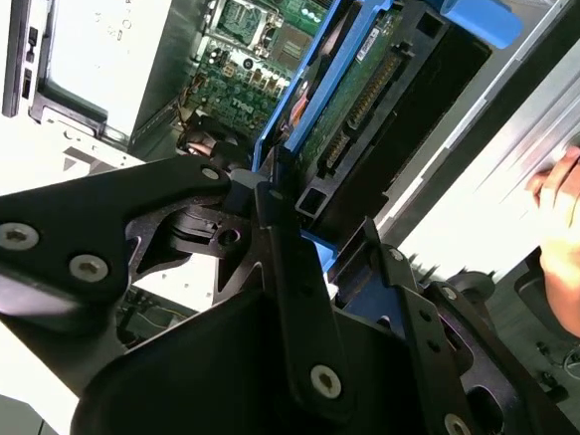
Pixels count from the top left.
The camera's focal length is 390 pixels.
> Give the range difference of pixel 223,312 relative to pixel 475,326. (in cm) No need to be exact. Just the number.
-3
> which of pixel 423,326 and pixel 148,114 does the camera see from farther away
pixel 148,114
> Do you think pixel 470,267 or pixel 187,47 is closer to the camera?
pixel 187,47
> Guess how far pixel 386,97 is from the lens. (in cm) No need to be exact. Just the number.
12
